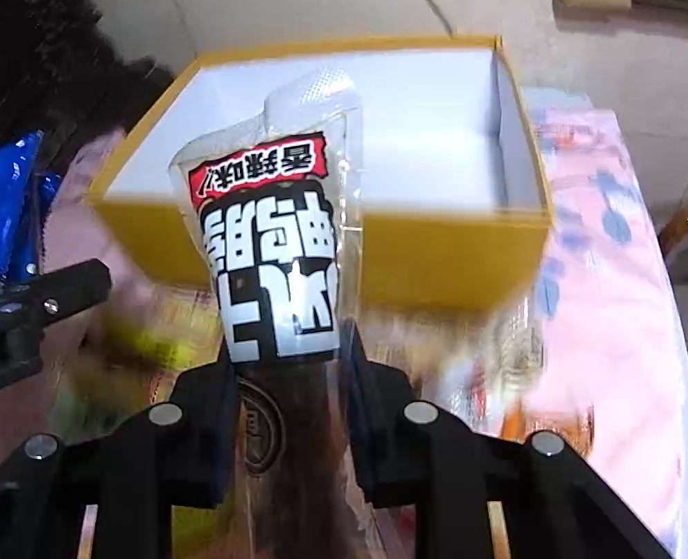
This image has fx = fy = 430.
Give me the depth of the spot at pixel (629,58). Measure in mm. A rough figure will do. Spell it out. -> four hundred four millimetres
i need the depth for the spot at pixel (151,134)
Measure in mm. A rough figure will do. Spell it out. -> three hundred thirty-seven millimetres
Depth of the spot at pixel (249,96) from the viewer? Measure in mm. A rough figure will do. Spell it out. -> four hundred nineteen millimetres
